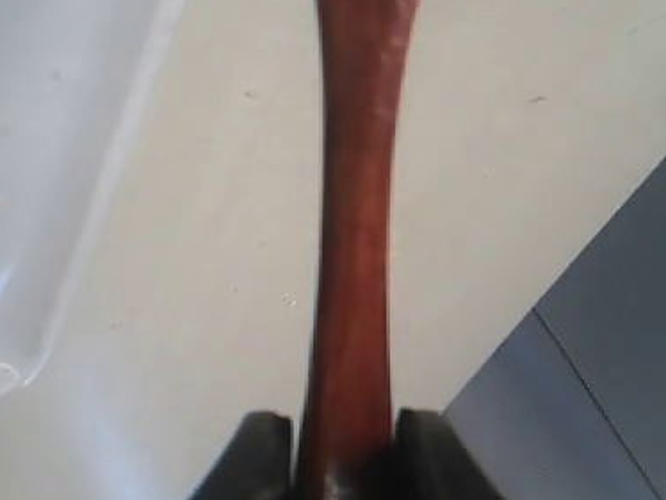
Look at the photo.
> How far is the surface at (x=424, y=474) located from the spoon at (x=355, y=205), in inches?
1.2 in
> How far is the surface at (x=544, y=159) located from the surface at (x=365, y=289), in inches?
14.7 in
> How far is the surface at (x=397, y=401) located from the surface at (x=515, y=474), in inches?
19.2 in
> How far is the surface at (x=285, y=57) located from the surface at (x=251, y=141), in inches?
1.5 in
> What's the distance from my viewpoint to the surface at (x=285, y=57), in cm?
29.0 cm
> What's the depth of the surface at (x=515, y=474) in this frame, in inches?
43.1 in
